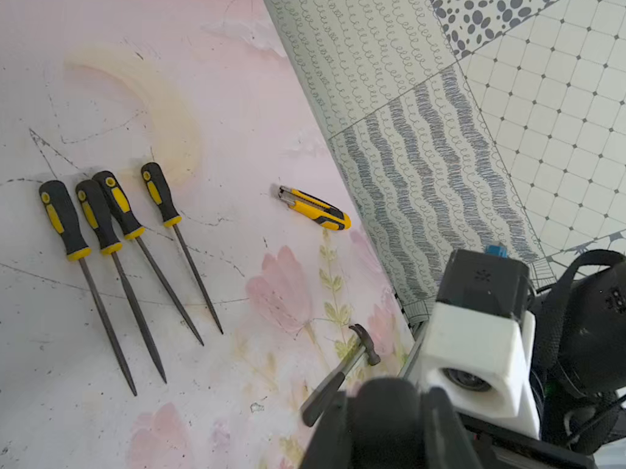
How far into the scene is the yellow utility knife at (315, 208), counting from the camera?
0.625 m
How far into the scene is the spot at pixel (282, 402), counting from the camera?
0.492 m
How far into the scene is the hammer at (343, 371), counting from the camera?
0.570 m
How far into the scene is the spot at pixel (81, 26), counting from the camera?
0.445 m
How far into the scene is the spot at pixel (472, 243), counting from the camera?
0.730 m
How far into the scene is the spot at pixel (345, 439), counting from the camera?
0.084 m
